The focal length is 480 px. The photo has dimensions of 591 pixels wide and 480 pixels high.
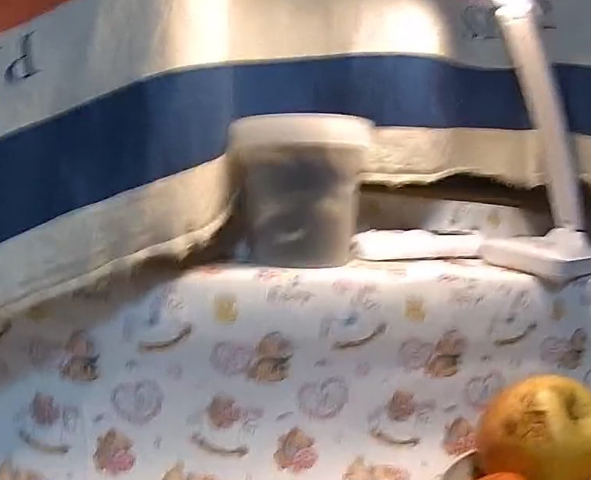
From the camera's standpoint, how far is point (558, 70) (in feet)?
1.192

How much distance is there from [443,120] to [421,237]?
0.108 metres

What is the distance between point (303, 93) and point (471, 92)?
174 mm

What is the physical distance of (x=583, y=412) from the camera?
25.2cm

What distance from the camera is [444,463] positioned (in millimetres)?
327

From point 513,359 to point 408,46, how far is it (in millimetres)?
268

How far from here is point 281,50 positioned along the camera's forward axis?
1.280 ft

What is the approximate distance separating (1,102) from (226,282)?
0.194m

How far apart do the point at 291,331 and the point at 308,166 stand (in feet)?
0.373

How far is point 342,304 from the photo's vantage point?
324 mm

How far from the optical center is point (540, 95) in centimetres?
35.9

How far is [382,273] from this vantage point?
33.5 centimetres

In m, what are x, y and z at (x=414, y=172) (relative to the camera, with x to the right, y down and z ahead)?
(0.099, -0.059, 0.394)

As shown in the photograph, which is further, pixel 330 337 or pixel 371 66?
pixel 371 66

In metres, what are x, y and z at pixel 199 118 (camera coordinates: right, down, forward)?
(-0.059, -0.079, 0.295)

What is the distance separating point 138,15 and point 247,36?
0.122 m

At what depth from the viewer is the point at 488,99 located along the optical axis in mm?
445

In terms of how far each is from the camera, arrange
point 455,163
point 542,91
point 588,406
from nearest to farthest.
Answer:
point 588,406, point 542,91, point 455,163

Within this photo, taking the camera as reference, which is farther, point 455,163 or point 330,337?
point 455,163

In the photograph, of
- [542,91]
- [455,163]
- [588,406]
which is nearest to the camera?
[588,406]

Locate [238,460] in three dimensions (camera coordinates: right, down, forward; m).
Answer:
(-0.041, 0.155, 0.313)

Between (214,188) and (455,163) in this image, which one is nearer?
(214,188)

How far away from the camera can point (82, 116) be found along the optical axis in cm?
26.7
